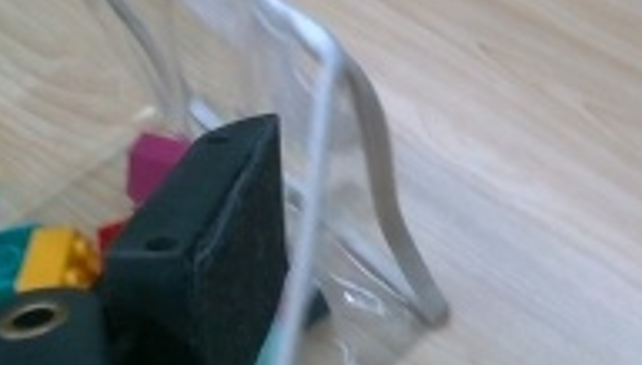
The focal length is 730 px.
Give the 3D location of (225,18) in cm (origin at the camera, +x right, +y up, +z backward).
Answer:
(-3.4, 6.0, -26.9)

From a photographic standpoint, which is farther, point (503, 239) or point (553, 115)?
point (553, 115)

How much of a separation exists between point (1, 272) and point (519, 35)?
30.2 centimetres

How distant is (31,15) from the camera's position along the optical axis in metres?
0.507

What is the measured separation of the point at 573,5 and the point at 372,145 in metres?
0.266

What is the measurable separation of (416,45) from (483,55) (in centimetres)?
4.1

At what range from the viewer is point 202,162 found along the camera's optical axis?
89mm

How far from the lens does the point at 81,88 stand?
0.459 meters

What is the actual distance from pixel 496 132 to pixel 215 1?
18.2cm

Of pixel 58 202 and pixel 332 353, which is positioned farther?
pixel 58 202

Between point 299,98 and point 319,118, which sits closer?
point 319,118

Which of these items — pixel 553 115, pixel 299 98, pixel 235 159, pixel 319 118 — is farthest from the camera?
pixel 553 115

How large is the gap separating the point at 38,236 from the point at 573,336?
24.9 cm

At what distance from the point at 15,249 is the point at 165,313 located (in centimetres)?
32.9

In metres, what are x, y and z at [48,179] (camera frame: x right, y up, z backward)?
(-0.146, 0.003, -0.423)

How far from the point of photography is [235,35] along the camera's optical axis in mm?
268

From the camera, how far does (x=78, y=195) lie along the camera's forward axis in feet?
1.354

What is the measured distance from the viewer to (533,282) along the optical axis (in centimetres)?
33.6

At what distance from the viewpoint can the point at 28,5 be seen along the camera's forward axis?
0.514 meters

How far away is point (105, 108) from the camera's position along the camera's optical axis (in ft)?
1.463

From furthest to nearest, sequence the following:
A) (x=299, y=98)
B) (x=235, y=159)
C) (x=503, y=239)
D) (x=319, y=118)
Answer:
1. (x=503, y=239)
2. (x=299, y=98)
3. (x=319, y=118)
4. (x=235, y=159)

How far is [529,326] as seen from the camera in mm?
325

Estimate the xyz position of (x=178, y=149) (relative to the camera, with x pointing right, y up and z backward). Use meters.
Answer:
(-0.069, 0.017, -0.374)
